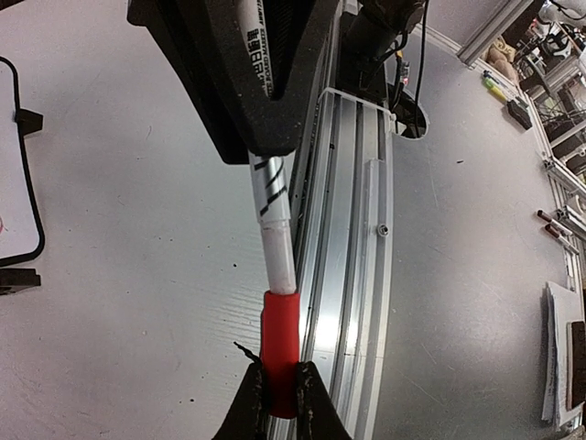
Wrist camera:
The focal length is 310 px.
[request] I'd like the distance from the camera to pixel (481,291). Report lengths in m. A rough figure will do.
[reply] approx. 0.32 meters
[request] Depth comparison between pixel (89,343) and pixel (68,156): which is farther?
[reply] pixel (68,156)
[request] Pixel (93,394) closer than 0.1 meters to the lens?
[reply] no
[request] What's the distance between pixel (93,394) and pixel (529,216) in m? A rough figure will do.
[reply] approx. 0.61 meters
[request] Tell me the distance from the viewpoint to pixel (529,216). Report lengths in m. A rough figure will do.
[reply] approx. 0.41 meters
